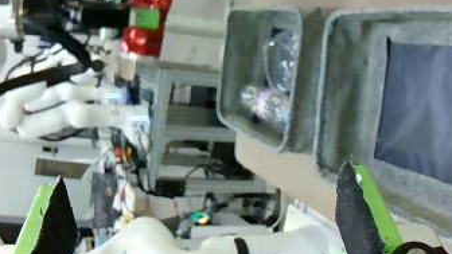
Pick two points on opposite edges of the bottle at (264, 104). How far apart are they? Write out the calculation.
Actual size ≈ 5.7 cm
Edge pixels: (258, 117), (273, 89)
Size in pixels = √((273 − 258)² + (117 − 89)²) = 32 px
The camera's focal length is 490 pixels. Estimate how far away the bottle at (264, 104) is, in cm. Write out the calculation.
Distance from the camera = focal length × actual size / size in pixels = 490 × 5.7 / 32 = 87.3 cm
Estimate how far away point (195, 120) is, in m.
2.457
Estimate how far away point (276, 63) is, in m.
0.917
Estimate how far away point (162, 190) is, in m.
2.231
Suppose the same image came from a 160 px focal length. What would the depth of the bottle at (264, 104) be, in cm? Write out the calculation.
Distance from the camera = focal length × actual size / size in pixels = 160 × 5.7 / 32 = 28.5 cm
